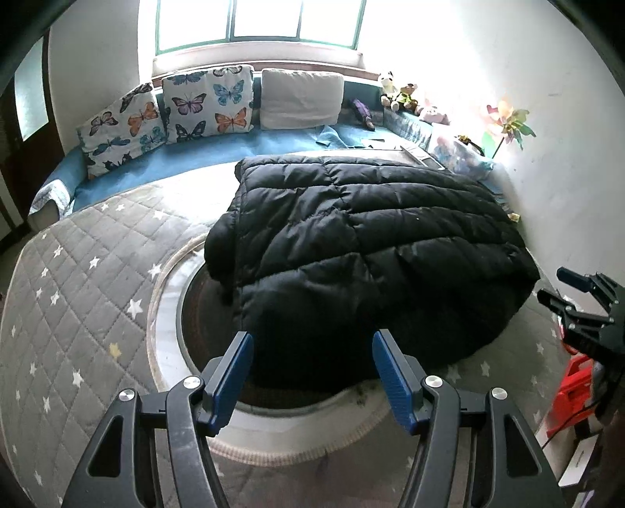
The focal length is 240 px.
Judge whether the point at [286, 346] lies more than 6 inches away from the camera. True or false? True
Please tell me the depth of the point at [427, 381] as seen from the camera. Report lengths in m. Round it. Approximately 0.08 meters.
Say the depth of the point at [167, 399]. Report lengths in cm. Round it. Somewhere near 7 centimeters.
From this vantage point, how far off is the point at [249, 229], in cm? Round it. Around 22 centimeters.
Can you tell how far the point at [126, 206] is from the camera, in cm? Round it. Somewhere near 37 centimeters.
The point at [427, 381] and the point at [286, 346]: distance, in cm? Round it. Estimated: 13 centimeters.
